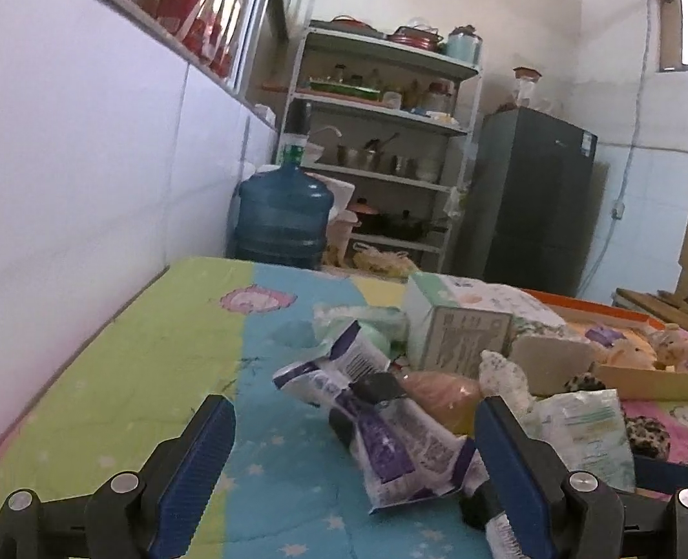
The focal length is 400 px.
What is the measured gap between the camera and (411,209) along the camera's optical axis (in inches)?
95.87

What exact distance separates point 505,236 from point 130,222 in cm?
201.3

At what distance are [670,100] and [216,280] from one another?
2.391 m

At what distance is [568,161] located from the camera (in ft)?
6.278

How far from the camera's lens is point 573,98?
2347 mm

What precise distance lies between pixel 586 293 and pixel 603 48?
1.732m

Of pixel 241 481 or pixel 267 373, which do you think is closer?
pixel 241 481

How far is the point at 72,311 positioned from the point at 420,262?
222.9cm

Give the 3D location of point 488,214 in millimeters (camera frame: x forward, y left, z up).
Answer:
(2131, -809, 373)

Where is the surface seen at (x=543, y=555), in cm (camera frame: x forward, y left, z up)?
(5.7, -3.9, -5.4)

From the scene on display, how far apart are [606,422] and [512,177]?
2030 millimetres

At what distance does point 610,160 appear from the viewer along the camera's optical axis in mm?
1990

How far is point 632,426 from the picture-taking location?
0.209 metres

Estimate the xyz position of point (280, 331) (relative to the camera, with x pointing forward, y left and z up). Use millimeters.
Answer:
(349, 57, -45)

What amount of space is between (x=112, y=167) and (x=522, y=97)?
8.158 ft

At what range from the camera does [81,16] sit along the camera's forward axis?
0.181 meters

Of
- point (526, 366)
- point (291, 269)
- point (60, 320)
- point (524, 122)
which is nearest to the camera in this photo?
point (60, 320)

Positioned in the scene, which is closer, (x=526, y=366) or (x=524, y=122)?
(x=526, y=366)

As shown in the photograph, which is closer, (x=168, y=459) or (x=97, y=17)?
(x=168, y=459)

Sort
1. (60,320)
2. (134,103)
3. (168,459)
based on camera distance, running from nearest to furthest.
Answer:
(168,459) < (60,320) < (134,103)

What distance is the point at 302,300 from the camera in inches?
16.88

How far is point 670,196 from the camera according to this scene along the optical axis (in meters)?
1.517

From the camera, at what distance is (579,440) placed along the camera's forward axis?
16.9cm
